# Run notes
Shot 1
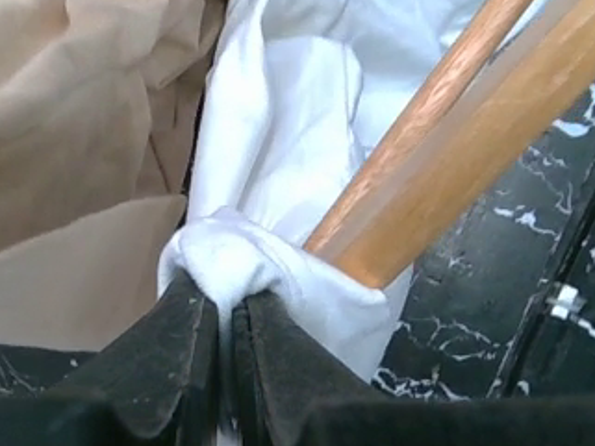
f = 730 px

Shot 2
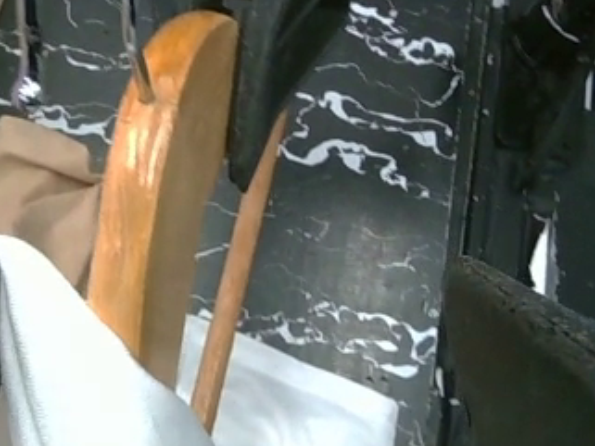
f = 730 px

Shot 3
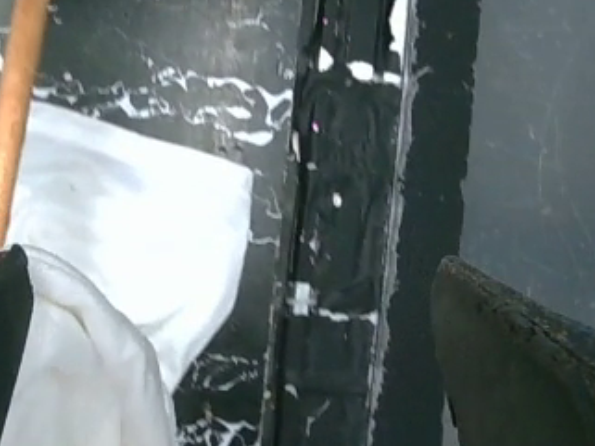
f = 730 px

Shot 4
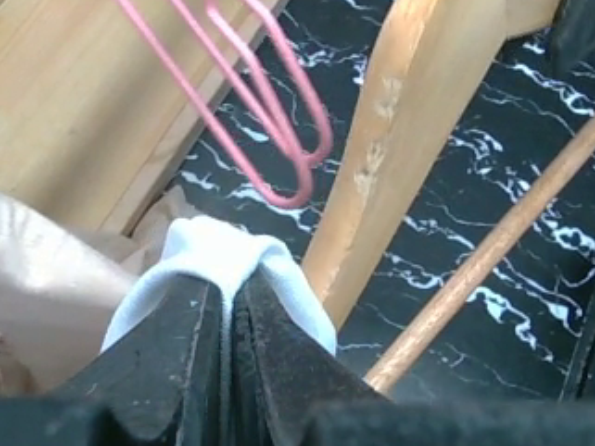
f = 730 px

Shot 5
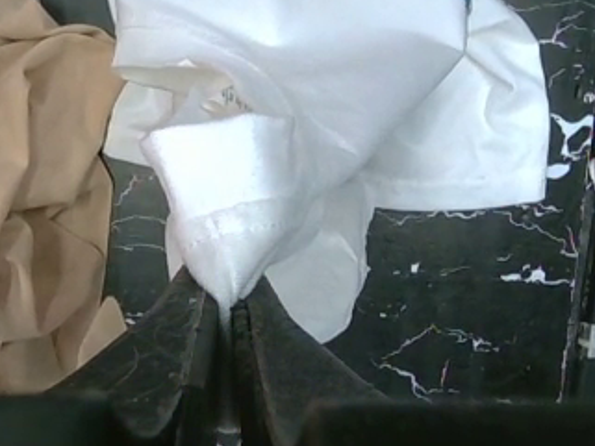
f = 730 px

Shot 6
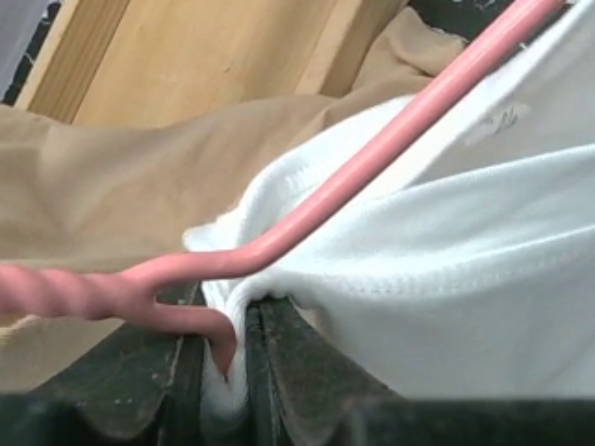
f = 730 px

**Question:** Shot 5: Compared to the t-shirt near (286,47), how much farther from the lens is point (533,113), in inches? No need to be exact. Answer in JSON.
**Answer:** {"answer_in": 6}

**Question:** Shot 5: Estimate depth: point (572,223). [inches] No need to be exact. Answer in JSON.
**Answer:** {"answer_in": 18}

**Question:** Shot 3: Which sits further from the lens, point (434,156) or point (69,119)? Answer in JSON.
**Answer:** {"answer": "point (434,156)"}

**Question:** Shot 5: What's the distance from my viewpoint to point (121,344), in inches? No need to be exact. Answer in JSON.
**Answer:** {"answer_in": 4}

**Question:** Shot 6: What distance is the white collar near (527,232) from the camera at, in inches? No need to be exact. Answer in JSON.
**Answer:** {"answer_in": 6}

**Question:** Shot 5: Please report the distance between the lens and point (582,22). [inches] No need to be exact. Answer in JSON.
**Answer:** {"answer_in": 17}

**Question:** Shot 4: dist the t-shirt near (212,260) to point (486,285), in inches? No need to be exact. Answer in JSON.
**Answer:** {"answer_in": 22}

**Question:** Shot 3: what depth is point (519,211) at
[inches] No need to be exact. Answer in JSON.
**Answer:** {"answer_in": 21}

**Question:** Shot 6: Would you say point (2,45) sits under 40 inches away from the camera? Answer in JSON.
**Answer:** {"answer": true}

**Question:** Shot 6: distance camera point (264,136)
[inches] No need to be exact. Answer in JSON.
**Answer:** {"answer_in": 16}

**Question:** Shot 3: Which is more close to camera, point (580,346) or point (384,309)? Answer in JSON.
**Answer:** {"answer": "point (580,346)"}

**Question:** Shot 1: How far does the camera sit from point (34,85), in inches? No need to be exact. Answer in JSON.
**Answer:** {"answer_in": 8}

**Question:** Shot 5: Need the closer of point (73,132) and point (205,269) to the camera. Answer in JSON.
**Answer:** {"answer": "point (205,269)"}

